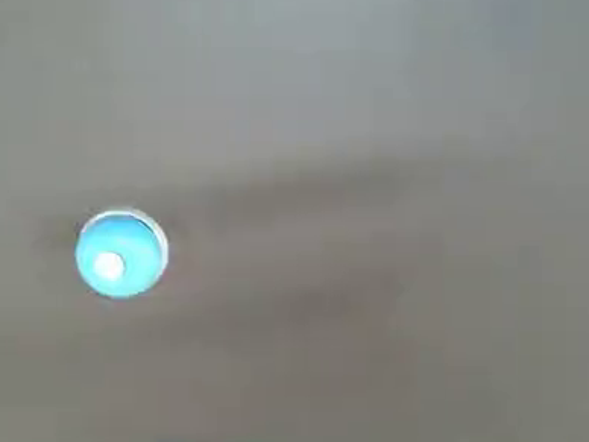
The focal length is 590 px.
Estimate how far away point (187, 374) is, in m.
0.461
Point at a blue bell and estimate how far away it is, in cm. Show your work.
Position in the image: (120, 248)
Edges: (75, 253), (167, 253)
Size in the image = 167 - 75 = 92 px
Real size ≈ 6.3 cm
Depth = focal length * real size / size in the image = 590 * 6.3 / 92 = 40.4 cm
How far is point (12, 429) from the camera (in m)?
0.483
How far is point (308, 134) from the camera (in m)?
0.395
